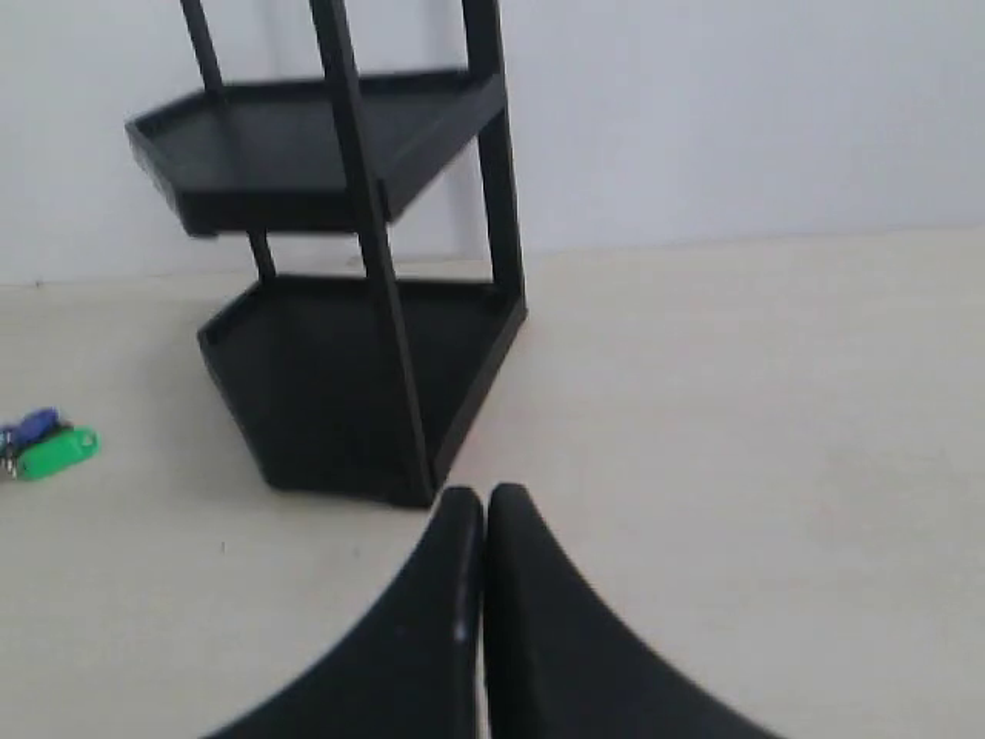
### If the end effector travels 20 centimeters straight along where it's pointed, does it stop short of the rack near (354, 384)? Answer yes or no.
Yes

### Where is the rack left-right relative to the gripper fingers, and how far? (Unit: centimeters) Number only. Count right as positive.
-8.7

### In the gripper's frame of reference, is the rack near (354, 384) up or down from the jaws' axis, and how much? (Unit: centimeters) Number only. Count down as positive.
13.7

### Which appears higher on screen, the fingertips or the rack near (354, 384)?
The rack near (354, 384)

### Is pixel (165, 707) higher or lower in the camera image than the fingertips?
Lower

